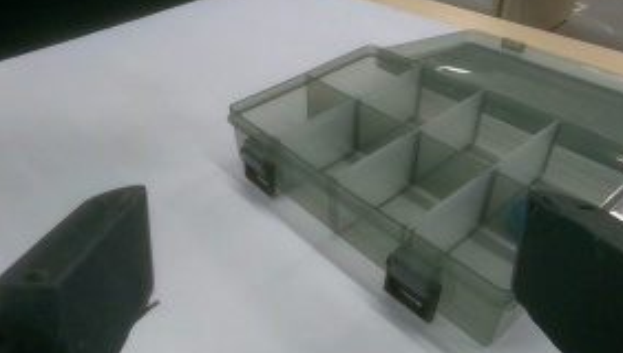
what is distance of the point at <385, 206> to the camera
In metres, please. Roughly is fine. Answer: 0.28
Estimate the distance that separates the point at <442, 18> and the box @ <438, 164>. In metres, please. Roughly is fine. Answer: 0.34
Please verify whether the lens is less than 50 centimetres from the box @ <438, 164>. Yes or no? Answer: yes
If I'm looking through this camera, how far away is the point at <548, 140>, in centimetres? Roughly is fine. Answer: 27
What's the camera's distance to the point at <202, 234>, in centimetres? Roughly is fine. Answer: 27
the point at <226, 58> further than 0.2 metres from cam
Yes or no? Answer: yes
